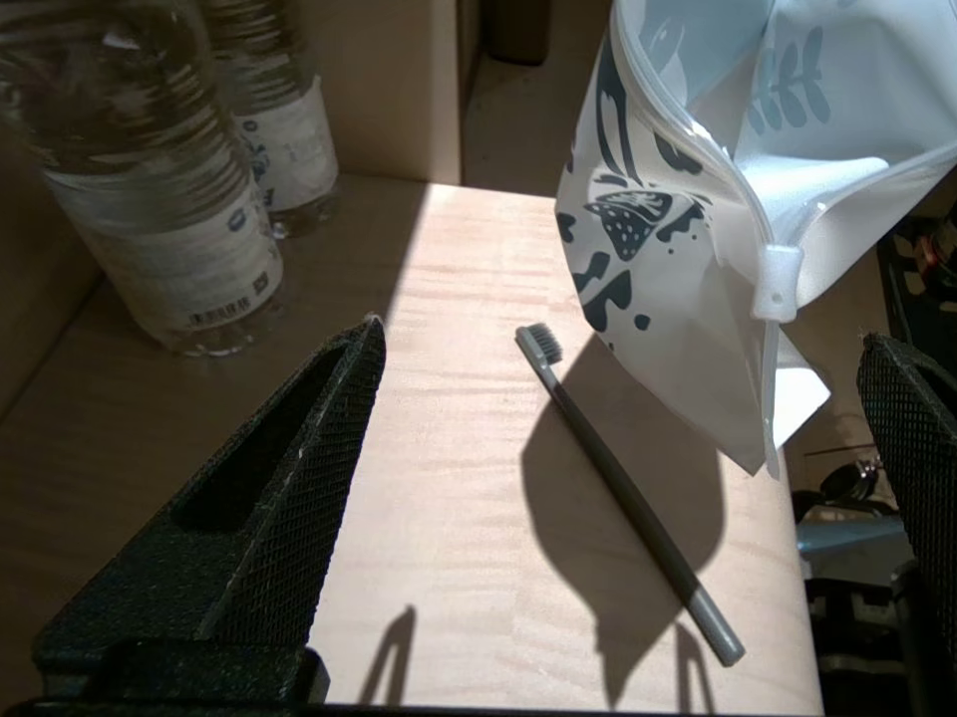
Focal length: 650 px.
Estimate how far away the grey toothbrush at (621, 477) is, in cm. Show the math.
Physical span ≈ 17.6 cm
Endpoints: (527, 327), (736, 660)
Apparent span = √((736 − 527)² + (660 − 327)²) = 393 px
Distance from the camera = focal length × physical span ÷ apparent span = 650 × 17.6 ÷ 393 = 29.1 cm
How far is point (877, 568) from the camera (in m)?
0.794
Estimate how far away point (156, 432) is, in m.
0.279
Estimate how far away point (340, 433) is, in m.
0.105
